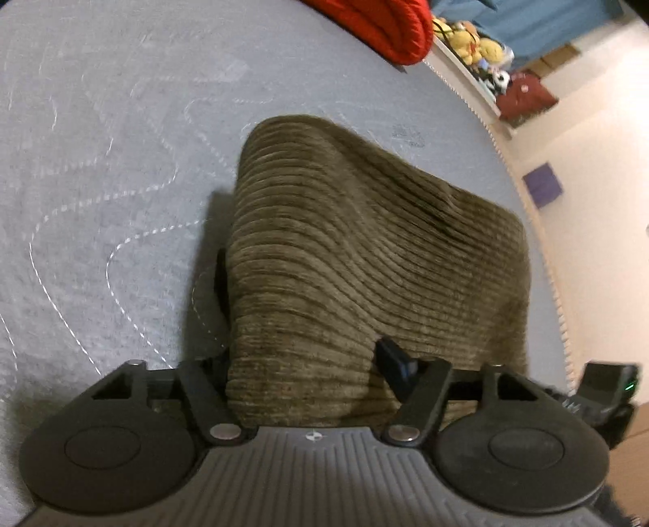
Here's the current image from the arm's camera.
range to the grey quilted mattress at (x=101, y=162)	7 in
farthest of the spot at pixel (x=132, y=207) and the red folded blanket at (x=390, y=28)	the red folded blanket at (x=390, y=28)
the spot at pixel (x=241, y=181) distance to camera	6 in
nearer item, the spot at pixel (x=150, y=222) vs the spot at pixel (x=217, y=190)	the spot at pixel (x=150, y=222)
